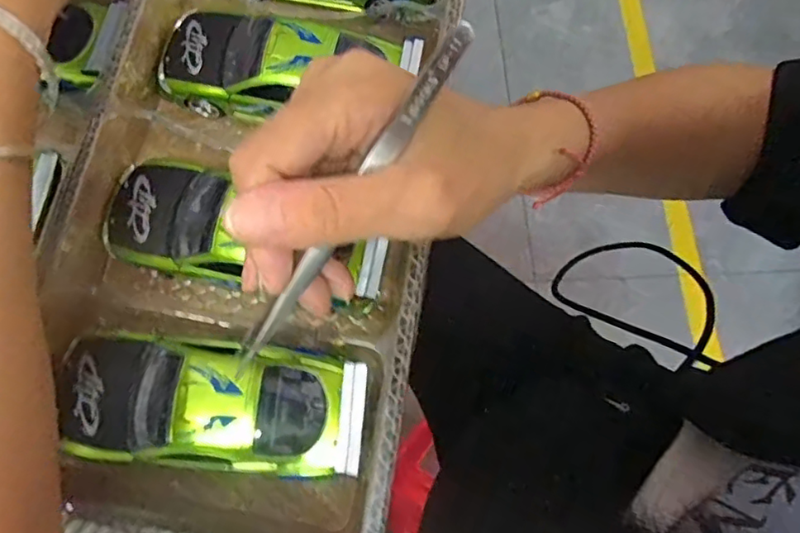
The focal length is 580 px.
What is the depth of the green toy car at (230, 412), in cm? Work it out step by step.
Opposite edges: (57, 391), (366, 418)
Physical size ≈ 12.6 cm
Apparent size = √((366 - 57)² + (418 - 391)²) = 310 px
Distance from the camera = focal length × physical size / apparent size = 580 × 12.6 / 310 = 23.6 cm
